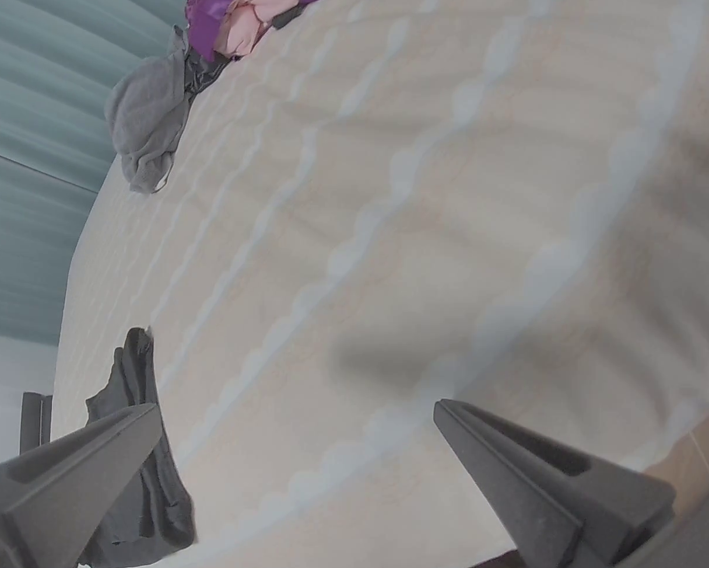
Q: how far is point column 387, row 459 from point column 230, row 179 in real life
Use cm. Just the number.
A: 24.2
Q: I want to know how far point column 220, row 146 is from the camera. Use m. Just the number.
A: 0.276
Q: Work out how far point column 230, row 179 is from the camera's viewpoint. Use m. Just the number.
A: 0.244
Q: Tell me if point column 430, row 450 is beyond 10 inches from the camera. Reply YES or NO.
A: NO.
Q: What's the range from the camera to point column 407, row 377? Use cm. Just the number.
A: 12.3
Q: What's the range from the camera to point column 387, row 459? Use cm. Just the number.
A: 11.9
